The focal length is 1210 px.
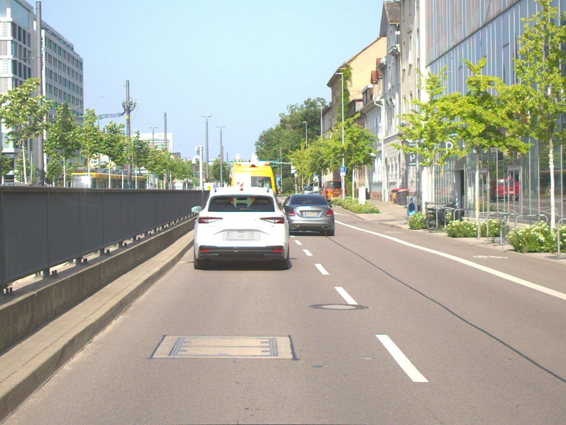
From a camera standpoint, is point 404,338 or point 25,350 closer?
point 25,350

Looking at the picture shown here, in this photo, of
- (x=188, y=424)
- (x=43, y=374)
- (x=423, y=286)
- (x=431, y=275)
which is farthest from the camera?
(x=431, y=275)

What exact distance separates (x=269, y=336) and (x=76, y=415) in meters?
4.60

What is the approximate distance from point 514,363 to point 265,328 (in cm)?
330

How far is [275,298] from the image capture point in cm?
1674

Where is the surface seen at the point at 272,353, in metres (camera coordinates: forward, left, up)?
(11.13, 0.10, -1.28)

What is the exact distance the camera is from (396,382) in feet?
31.7

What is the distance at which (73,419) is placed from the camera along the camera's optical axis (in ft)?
26.2

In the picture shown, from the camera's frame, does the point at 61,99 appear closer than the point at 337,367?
No

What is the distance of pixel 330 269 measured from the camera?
2271 centimetres

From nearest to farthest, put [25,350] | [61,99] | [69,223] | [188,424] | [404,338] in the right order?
1. [188,424]
2. [25,350]
3. [404,338]
4. [69,223]
5. [61,99]

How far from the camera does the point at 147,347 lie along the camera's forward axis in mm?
11494

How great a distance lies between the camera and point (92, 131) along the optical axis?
198 ft

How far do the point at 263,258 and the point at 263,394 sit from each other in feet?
44.0

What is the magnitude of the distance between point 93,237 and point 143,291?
41.0 inches

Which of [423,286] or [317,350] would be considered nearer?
[317,350]

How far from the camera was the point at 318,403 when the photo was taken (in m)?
8.59

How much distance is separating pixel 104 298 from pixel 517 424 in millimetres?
7828

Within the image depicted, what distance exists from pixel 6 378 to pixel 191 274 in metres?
12.4

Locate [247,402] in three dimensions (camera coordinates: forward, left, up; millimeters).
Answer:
(8620, 249, -1338)

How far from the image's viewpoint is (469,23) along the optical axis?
2555 inches

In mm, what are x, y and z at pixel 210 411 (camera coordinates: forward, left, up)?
(8239, 492, -1339)

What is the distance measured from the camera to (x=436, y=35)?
7707 cm
